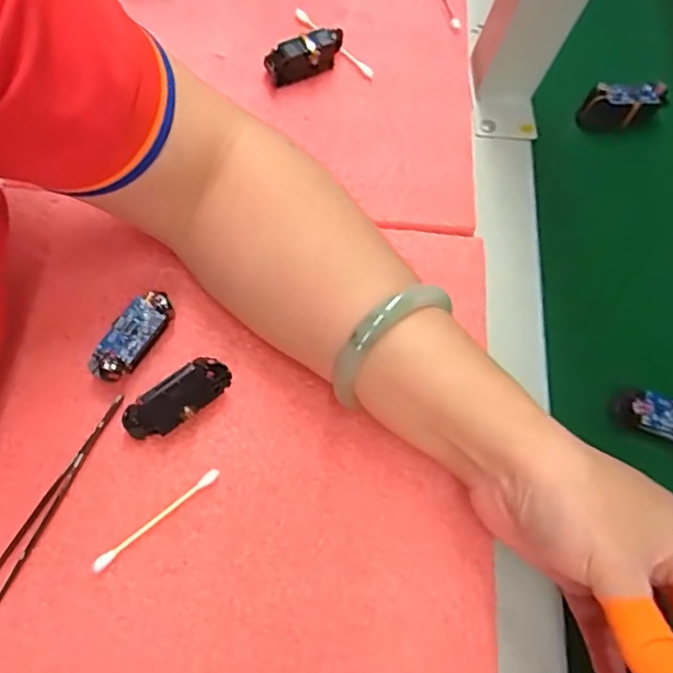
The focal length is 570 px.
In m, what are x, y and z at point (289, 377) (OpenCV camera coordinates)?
(-0.027, 0.023, 0.308)

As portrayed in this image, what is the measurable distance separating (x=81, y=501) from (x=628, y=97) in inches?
16.48

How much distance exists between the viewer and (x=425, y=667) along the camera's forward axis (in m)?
0.256

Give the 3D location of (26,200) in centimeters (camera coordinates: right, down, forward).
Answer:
(-18.2, -7.9, 32.7)

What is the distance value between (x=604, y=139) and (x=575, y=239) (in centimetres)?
9.4

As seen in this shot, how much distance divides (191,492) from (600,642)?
20.0 centimetres

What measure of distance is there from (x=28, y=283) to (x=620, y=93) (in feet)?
1.282

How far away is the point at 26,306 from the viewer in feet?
0.993

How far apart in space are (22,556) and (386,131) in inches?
12.62

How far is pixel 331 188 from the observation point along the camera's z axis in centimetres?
28.4

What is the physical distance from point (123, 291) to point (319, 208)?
126mm

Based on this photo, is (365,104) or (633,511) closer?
(633,511)

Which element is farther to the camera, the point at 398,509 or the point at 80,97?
the point at 398,509

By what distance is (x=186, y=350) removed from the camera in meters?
0.307

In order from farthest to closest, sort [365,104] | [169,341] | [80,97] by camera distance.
[365,104]
[169,341]
[80,97]

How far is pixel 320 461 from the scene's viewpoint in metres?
0.291

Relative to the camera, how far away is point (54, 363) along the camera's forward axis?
0.293 meters

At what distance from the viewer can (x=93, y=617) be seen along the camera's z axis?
0.813 feet

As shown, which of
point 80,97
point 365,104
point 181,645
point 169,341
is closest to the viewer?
point 80,97

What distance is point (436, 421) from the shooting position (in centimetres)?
25.7

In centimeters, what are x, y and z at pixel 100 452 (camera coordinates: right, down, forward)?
(-11.9, 5.9, 27.4)

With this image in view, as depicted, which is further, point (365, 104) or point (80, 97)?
point (365, 104)

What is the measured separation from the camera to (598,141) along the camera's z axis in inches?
17.12
